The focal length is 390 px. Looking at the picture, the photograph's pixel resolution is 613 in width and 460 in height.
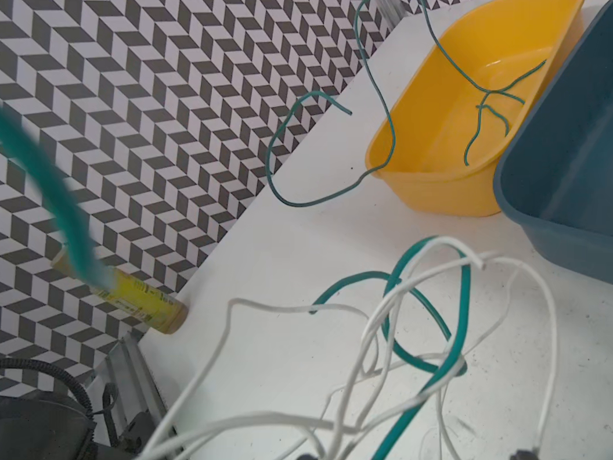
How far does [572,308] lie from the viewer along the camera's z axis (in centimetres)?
23.5

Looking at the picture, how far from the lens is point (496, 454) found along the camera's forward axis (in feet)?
0.72

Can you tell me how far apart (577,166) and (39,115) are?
663 mm

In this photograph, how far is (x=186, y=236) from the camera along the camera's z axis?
0.73 meters

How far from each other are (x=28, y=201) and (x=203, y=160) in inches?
9.10

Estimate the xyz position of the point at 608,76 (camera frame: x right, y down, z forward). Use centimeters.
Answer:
(26.5, -12.9, 29.8)

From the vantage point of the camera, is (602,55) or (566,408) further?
(602,55)

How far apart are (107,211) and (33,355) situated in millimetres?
218

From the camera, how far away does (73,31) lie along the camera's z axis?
0.62 m

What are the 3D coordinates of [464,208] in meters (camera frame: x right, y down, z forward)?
(0.149, -0.019, 0.343)

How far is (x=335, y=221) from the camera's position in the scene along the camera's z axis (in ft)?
1.71

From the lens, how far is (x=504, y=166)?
0.26 m

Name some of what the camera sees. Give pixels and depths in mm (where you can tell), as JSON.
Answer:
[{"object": "thick green cable", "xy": [462, 324]}, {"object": "yellow tray", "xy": [435, 198], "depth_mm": 362}]

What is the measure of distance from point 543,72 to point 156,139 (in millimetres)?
572

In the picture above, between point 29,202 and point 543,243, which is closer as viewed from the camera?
point 543,243

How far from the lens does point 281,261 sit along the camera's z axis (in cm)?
55.4

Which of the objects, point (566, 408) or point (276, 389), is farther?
point (276, 389)

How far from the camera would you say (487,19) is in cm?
45.2
